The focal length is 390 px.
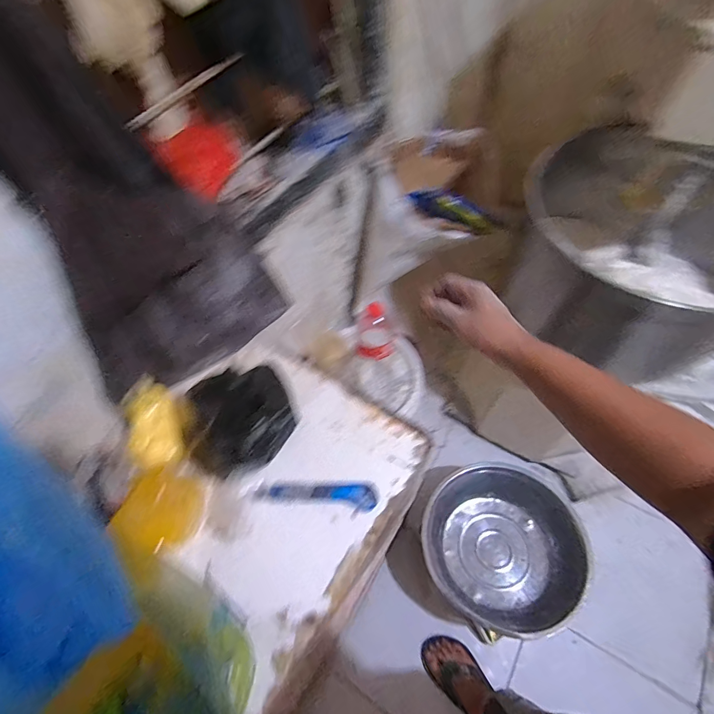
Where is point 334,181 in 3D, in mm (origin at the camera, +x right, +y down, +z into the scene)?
(-49, -379, 833)

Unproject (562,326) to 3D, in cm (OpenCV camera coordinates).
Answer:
(45.9, -6.7, 85.8)

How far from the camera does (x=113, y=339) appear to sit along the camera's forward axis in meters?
0.49

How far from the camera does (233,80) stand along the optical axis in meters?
0.62

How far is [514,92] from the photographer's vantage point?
1.41 metres

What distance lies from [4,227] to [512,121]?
1.57 m

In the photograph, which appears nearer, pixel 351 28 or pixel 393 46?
pixel 351 28

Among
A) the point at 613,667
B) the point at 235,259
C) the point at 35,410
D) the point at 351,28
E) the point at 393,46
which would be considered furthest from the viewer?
the point at 613,667

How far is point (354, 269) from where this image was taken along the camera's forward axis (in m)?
1.07

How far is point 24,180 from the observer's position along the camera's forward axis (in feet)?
1.18

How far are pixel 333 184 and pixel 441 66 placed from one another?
41.2 cm

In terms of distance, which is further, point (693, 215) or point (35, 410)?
point (693, 215)

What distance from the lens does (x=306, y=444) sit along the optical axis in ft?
1.90

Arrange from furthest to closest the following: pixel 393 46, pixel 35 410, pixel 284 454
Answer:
pixel 393 46
pixel 284 454
pixel 35 410

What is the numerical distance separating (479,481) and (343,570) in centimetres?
73.5

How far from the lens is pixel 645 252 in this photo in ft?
3.03

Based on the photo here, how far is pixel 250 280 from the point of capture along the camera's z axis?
0.71 metres

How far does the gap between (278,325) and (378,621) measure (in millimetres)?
851

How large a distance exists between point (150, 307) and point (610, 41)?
1.11 metres

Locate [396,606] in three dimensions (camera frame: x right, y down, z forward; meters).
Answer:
(0.110, 0.697, 1.078)

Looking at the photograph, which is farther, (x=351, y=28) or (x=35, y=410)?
(x=351, y=28)

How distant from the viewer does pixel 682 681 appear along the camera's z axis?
37.60 inches

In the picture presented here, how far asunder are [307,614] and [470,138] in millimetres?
1017
